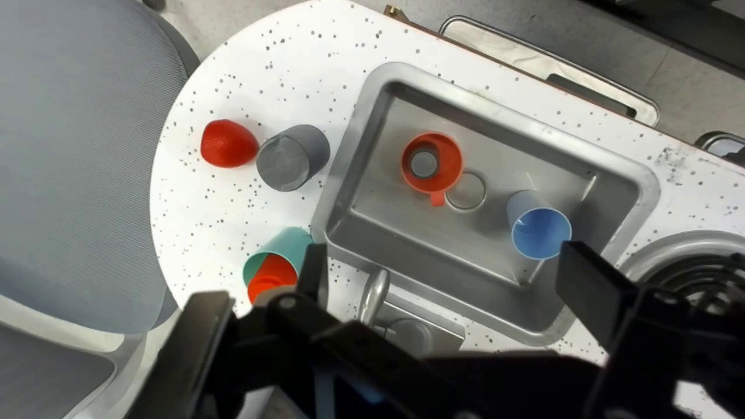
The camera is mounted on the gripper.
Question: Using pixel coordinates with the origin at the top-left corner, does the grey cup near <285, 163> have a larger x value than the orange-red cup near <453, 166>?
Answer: no

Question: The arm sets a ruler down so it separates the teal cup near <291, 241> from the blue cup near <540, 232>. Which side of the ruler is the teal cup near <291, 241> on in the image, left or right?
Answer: left

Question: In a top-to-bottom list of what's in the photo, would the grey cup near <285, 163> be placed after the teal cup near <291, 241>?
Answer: no

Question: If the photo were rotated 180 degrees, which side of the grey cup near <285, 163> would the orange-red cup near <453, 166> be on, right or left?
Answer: left

